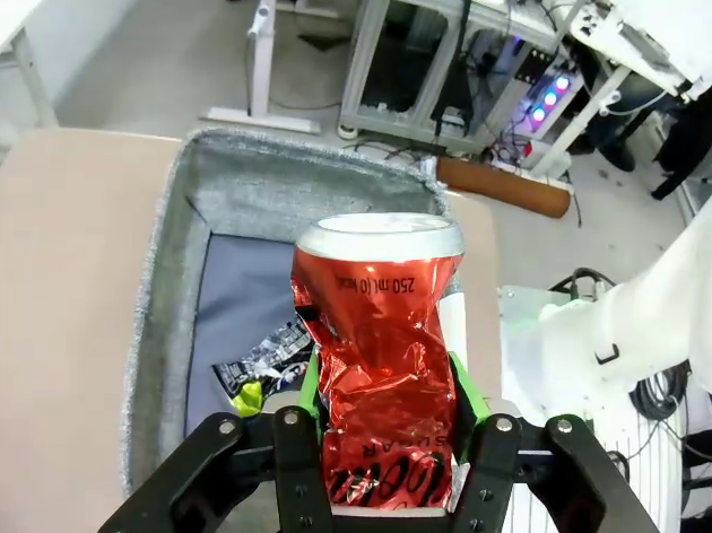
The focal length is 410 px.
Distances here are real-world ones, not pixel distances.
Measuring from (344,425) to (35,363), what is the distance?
0.31 metres

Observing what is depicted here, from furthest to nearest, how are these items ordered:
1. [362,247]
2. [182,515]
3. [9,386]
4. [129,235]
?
[129,235]
[9,386]
[362,247]
[182,515]

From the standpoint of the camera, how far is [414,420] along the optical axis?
115mm

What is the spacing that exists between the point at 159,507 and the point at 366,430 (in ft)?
0.20

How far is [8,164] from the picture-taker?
33.6 centimetres

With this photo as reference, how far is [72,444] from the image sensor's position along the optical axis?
0.25 metres

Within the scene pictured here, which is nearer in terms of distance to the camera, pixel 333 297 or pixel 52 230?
pixel 333 297

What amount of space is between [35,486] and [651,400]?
2.518 ft

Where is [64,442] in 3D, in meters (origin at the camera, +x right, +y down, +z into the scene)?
(-0.233, 0.140, 0.248)

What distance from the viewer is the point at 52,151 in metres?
0.36

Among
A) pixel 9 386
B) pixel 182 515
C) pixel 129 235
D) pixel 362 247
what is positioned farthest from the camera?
pixel 129 235

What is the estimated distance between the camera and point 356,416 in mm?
115

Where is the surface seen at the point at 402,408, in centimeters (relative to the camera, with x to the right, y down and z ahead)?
(1.4, 4.2, 11.6)

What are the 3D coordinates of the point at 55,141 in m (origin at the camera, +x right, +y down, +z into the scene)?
(-0.347, -0.147, 0.370)

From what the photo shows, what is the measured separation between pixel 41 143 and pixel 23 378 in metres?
0.28

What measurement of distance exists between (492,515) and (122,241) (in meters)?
0.38

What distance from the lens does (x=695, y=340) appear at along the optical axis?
270 mm

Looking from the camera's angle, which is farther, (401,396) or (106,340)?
(106,340)

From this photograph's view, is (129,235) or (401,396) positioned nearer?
(401,396)

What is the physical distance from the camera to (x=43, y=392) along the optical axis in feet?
0.85

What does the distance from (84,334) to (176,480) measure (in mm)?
291

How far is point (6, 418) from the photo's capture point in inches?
9.20

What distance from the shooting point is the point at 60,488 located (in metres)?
0.23
